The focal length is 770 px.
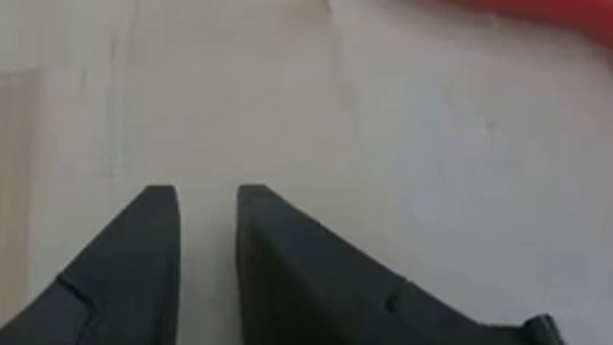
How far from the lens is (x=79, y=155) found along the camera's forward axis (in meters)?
0.122

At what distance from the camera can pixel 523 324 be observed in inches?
4.25

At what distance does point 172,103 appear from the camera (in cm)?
12.7

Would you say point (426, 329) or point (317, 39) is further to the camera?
point (317, 39)

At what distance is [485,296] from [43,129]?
0.071 meters

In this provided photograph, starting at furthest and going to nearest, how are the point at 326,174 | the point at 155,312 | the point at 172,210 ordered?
the point at 326,174, the point at 172,210, the point at 155,312

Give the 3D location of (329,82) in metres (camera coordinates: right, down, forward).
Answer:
(0.003, -0.015, 0.129)

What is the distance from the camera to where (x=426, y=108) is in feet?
0.416

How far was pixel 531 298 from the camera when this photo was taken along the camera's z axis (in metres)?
0.112

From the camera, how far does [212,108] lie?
0.415 ft

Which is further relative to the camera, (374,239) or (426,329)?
(374,239)

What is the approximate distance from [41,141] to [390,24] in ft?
0.204

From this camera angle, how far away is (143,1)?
13.9 centimetres

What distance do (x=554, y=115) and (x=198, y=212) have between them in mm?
56

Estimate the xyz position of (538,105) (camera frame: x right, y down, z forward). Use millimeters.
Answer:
(34, -11, 127)

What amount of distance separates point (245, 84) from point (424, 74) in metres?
0.029

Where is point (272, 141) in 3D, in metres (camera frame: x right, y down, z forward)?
(-0.006, -0.005, 0.123)

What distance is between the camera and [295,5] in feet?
0.453

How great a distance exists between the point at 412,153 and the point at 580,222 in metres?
0.024

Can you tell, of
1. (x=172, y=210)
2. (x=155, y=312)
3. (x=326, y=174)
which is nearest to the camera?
(x=155, y=312)

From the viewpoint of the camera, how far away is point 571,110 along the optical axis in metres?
0.127

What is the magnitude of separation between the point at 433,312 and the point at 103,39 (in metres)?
0.083
